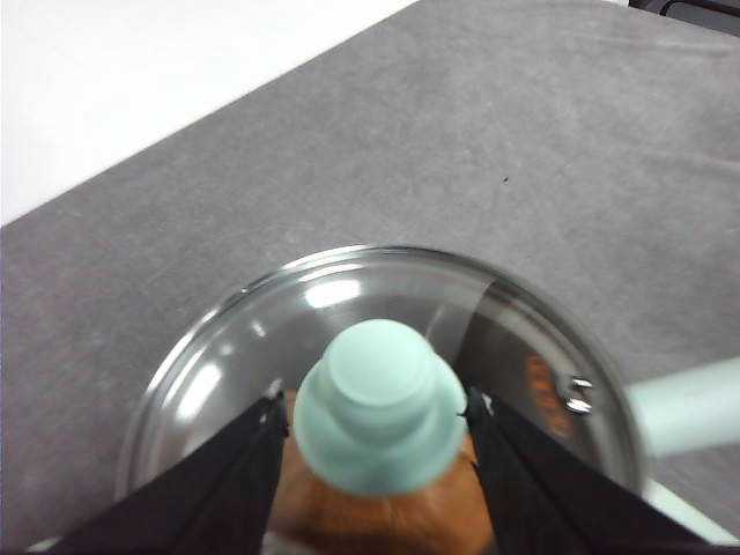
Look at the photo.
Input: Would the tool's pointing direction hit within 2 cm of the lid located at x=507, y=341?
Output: Nope
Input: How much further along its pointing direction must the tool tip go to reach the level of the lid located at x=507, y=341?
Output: Approximately 8.2 cm
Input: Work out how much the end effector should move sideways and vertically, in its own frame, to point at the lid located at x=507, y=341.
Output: 5.0 cm right and 2.6 cm down
